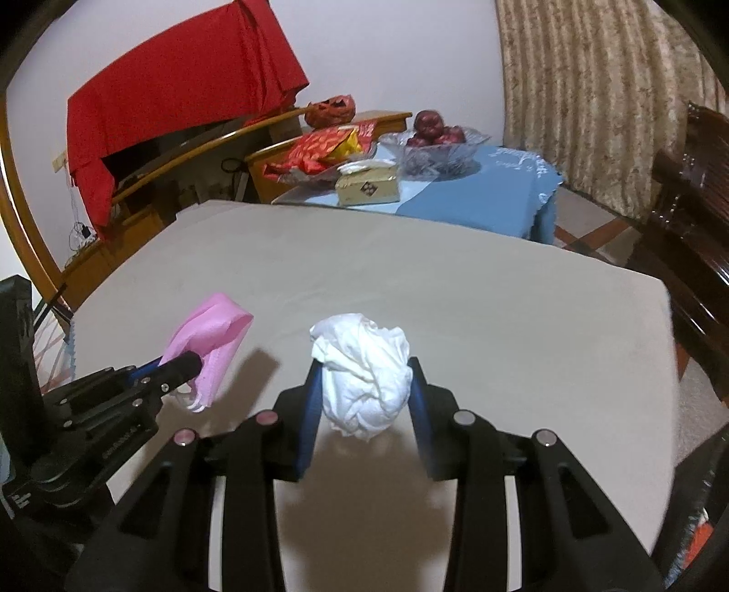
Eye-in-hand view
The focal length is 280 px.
At what distance from the camera does the point at 194,155 appear in cm? Just the number. Answer: 87.4
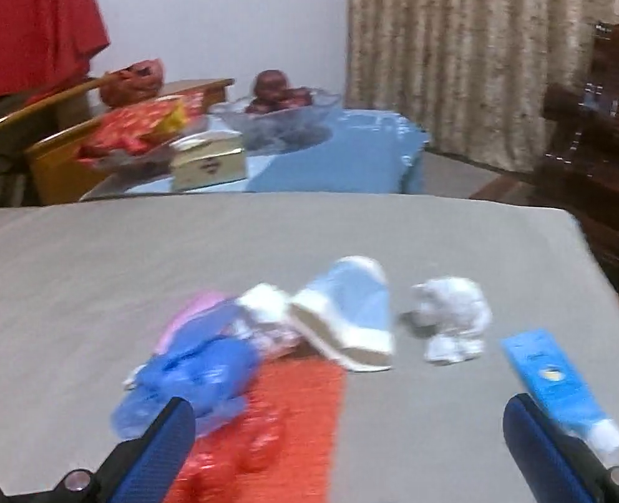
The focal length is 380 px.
At what distance from the camera does the point at 580,157 appear in cm? Just the number. Answer: 108.2
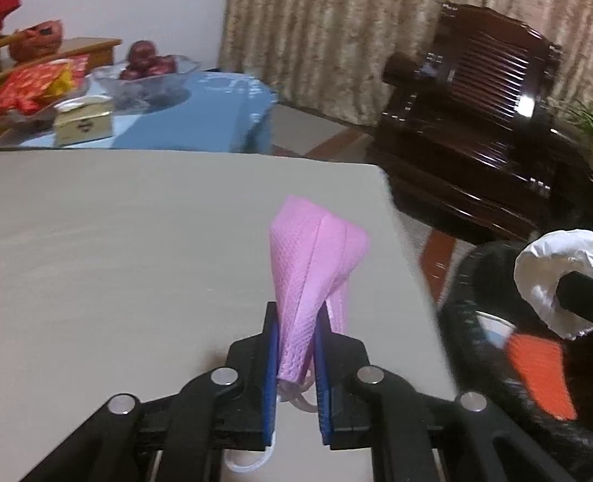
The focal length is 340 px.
At what distance from the camera does the point at 140,323 appear in cm? Just the number. Answer: 28.0
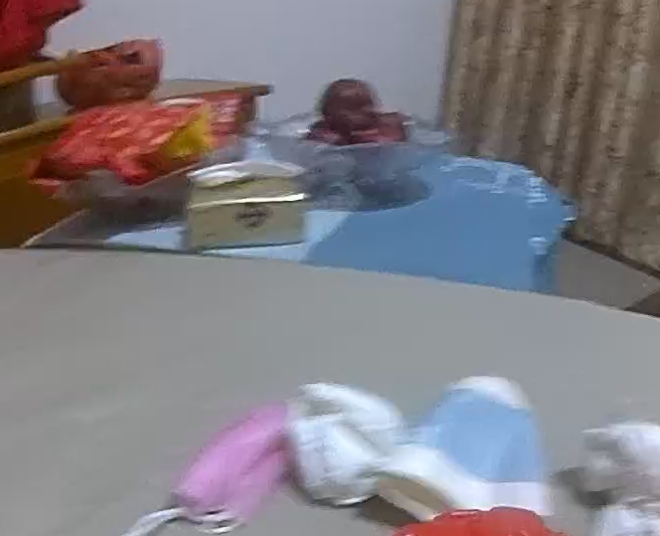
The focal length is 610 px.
At what distance from the camera does the point at 657,185 appear in cm? Just the number. Answer: 200.1
